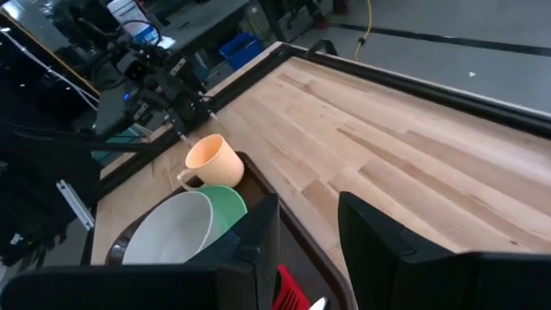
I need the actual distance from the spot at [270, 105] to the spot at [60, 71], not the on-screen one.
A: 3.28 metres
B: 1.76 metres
A

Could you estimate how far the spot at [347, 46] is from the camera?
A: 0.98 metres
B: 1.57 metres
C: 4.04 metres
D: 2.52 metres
D

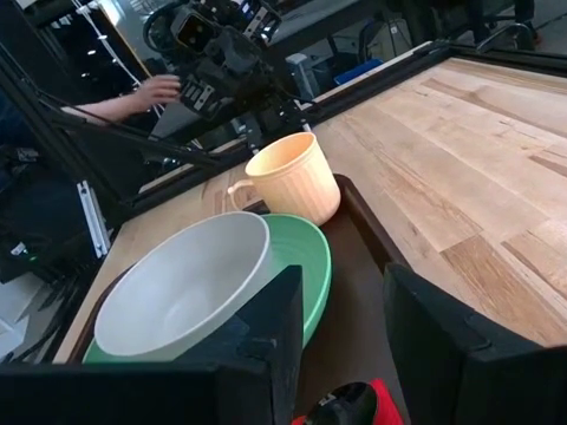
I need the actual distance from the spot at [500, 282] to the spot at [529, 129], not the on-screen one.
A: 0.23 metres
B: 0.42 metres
A

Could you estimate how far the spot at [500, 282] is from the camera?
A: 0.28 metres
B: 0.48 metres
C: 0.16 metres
A

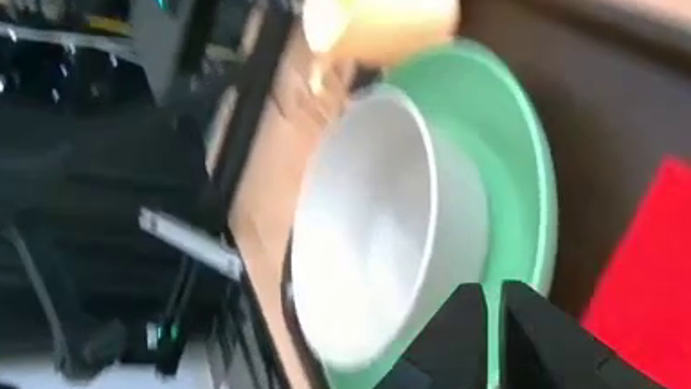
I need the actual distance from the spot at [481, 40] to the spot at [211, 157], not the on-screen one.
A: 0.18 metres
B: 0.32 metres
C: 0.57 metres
C

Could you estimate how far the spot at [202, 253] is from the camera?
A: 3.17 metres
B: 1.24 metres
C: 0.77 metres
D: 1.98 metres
C

